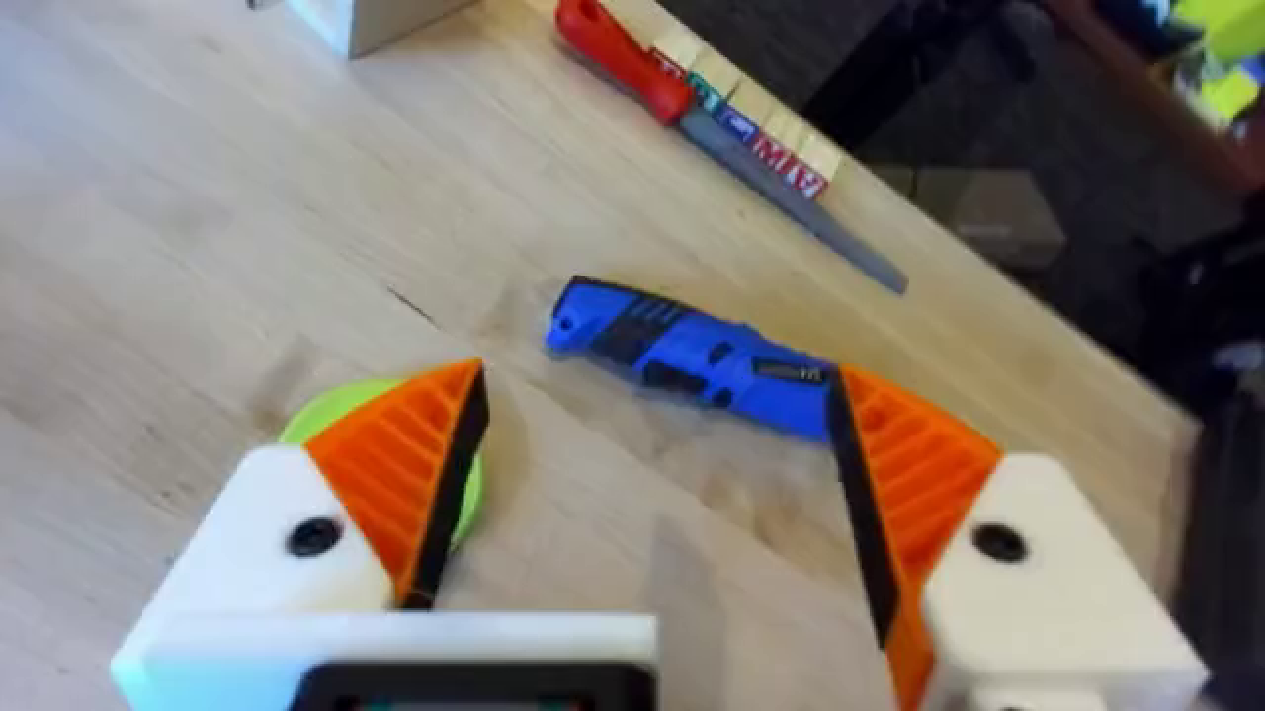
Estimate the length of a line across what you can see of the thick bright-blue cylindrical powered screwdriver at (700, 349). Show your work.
Real size ~ 4.7 cm
Edges: (683, 399), (712, 317)
Size in the image = sqrt((712 - 683)**2 + (399 - 317)**2) = 87 px
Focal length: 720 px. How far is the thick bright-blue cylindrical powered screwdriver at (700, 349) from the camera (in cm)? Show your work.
Depth = focal length * real size / size in the image = 720 * 4.7 / 87 = 38.9 cm
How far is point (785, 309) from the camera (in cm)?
46.6
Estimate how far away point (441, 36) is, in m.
0.442
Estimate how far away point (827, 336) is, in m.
0.471
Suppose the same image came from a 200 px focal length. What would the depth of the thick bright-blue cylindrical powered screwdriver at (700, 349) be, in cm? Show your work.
Depth = focal length * real size / size in the image = 200 * 4.7 / 87 = 10.8 cm
